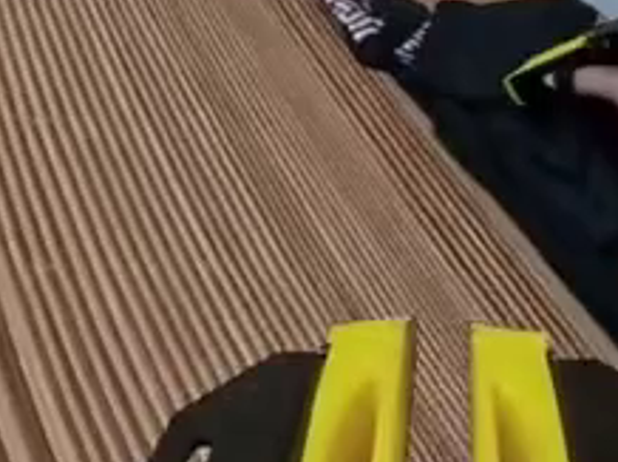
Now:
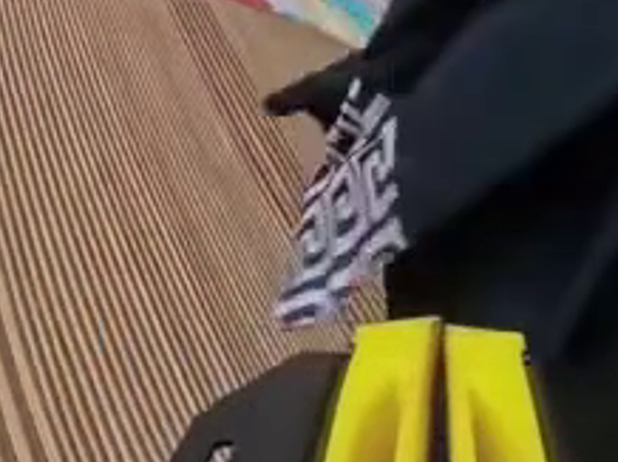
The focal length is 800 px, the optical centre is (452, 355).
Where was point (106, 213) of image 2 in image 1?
[107, 53]
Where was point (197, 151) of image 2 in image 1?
out of view
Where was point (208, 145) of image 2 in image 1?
out of view
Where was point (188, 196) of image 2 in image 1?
[207, 36]
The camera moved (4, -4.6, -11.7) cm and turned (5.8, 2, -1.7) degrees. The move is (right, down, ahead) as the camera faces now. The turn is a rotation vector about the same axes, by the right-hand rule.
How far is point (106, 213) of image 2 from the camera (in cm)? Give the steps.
Match in image 1: (107, 53)
Lens distortion: too large to triangulate
Depth ≈ 59.6 cm
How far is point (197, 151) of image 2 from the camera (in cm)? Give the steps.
Match in image 1: out of view, so can't triangulate
Depth ≈ 75.8 cm
